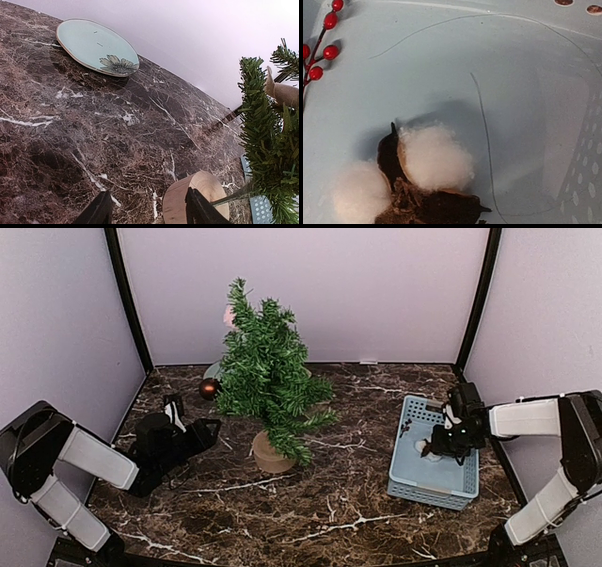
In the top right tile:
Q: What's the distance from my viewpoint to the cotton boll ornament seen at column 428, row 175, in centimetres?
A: ~9.9 cm.
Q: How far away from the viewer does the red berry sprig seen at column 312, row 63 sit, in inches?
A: ~4.5 in.
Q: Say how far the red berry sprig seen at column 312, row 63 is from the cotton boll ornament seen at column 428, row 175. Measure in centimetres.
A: ~8.7 cm.
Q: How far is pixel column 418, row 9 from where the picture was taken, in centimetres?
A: ~11.6 cm.
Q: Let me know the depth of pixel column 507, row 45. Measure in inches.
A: ~4.3 in.
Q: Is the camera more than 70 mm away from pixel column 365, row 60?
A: Yes.
